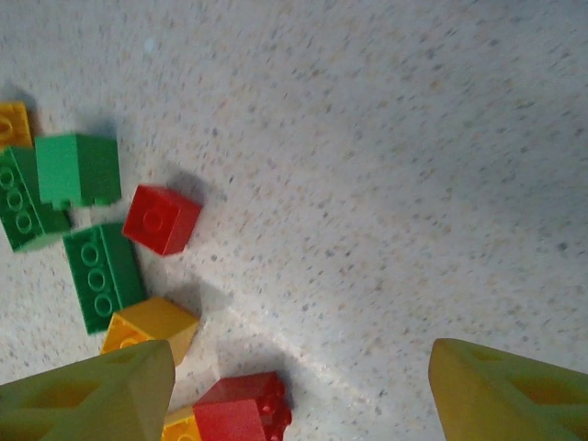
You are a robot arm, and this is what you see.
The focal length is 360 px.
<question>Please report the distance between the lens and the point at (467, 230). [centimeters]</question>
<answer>About 17.7 cm.</answer>
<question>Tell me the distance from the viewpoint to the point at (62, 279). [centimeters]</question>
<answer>About 25.3 cm.</answer>
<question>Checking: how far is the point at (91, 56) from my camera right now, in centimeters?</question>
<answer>About 23.5 cm.</answer>
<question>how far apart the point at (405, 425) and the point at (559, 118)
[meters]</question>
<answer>About 0.171 m.</answer>
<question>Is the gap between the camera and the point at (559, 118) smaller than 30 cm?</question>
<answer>Yes.</answer>
